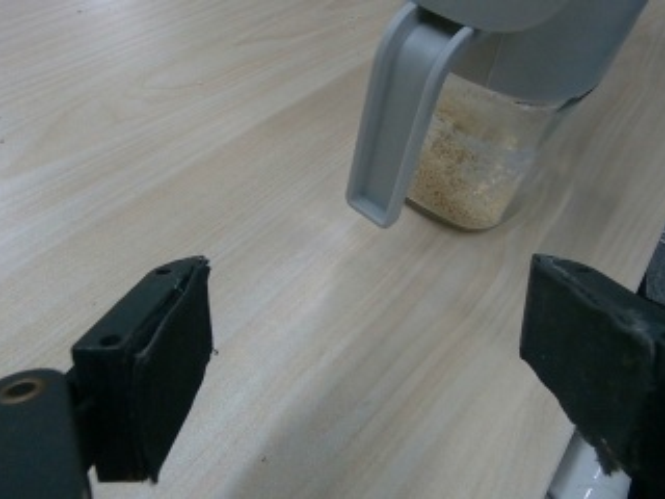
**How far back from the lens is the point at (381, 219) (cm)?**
16.6 cm.

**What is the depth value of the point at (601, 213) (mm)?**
217 mm.

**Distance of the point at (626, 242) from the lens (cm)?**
20.6 cm.

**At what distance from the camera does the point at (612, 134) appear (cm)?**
26.2 cm.

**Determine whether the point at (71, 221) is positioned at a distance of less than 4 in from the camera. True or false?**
False.

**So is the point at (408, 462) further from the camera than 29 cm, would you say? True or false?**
False.

